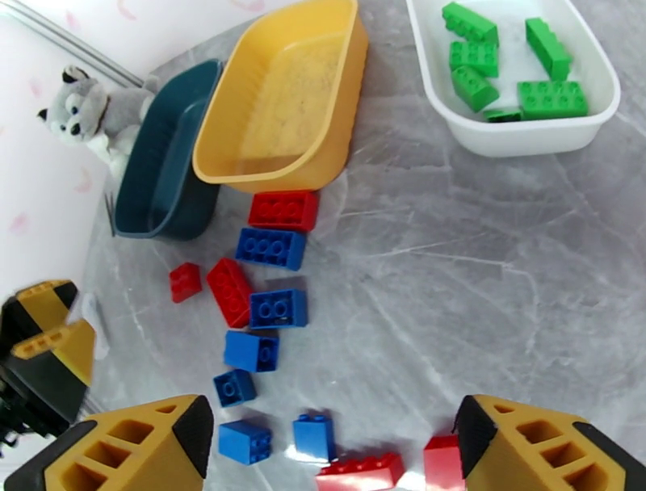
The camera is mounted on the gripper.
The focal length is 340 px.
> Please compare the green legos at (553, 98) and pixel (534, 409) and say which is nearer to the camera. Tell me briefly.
The closer one is pixel (534, 409).
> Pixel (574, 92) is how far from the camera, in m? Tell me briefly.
It's 0.206 metres away.
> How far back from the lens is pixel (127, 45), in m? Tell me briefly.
Around 0.532 metres.
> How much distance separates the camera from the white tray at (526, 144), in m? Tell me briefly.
Around 0.210 metres.
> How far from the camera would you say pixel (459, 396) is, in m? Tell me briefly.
Depth: 0.223 metres.
